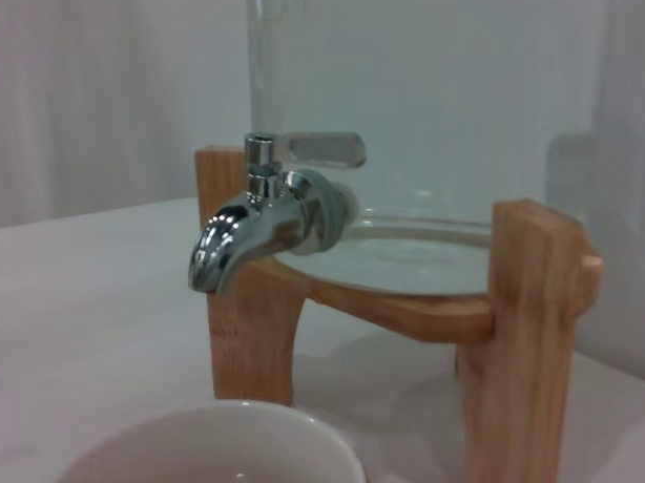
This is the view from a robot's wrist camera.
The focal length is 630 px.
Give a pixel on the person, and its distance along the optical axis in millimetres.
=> no person in view
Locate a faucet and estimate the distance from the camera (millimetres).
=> (x=250, y=224), 229 mm
